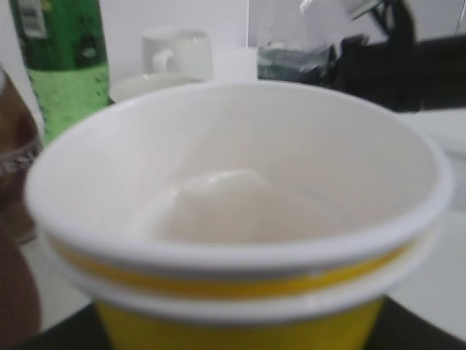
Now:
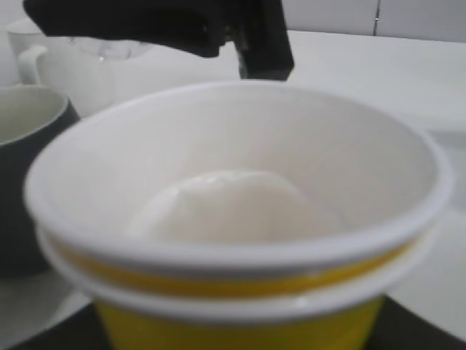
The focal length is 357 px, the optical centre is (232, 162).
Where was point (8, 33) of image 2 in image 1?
[142, 38]
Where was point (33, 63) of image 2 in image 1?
[163, 64]
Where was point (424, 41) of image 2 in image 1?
out of view
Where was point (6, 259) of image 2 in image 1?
hidden
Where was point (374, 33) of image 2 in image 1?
hidden
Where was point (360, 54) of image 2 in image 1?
hidden
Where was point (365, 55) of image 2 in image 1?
hidden
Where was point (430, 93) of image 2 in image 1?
out of view
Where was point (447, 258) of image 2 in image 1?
out of view
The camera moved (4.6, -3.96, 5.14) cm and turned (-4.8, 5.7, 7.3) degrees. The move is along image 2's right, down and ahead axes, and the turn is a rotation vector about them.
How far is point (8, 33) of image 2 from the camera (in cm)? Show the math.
Match in image 1: (142, 38)
Lens distortion: small
Corrected for the turn = (142, 38) rotated by (4.8, -5.7, -7.3) degrees = (81, 14)
Shift in x = 81 - 8 = 73 px
Pixels from centre = 81 - 232 = -151 px
Depth = (focal length * move right - pixels from centre * move ahead) / shift = (357 * 4.6 - (-151) * 5.14) / 73 = (1642.2 - (-776.14)) / 73 = 2418.34 / 73 = 33.1 cm
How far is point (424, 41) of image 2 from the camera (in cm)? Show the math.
Match in image 1: out of view, so can't triangulate
Estimated depth: about 51.1 cm
